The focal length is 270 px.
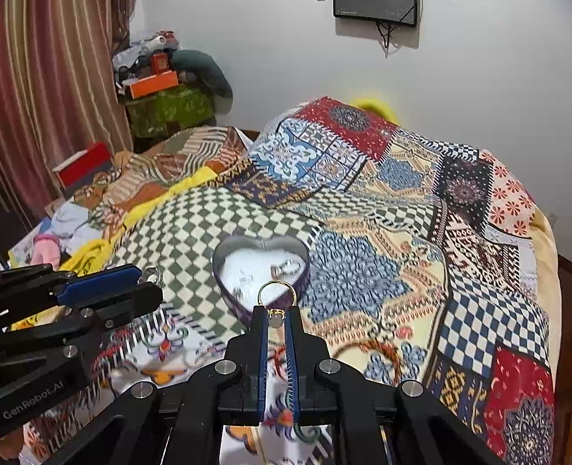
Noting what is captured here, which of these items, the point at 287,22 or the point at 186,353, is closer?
the point at 186,353

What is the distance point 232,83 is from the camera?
4.957 feet

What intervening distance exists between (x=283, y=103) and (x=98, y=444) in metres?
1.647

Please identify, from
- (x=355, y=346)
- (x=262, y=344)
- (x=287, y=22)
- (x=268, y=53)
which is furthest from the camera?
(x=268, y=53)

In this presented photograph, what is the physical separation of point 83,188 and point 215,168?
52.7 centimetres

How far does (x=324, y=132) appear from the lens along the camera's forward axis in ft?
1.910

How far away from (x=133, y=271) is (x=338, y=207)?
1.077 ft

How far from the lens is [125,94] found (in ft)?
4.176

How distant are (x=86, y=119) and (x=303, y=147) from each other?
1.603 m

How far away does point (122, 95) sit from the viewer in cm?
130.1

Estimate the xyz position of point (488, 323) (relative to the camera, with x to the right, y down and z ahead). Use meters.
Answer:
(0.232, 0.097, 0.224)

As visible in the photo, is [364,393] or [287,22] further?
[287,22]

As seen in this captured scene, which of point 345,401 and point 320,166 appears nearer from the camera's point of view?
point 345,401

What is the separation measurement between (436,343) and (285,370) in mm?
144

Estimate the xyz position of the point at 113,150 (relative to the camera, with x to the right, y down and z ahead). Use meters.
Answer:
(-1.160, -0.580, 1.489)

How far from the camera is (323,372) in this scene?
7.4 centimetres

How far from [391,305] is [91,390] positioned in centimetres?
29.5

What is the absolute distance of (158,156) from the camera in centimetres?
101.2

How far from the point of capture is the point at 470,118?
39.12 inches

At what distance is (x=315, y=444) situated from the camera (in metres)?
0.140

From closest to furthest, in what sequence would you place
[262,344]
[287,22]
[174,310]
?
[262,344]
[174,310]
[287,22]

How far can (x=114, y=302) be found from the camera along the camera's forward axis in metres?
0.114

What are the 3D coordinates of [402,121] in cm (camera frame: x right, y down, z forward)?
(60.6, -58.2, 121.0)
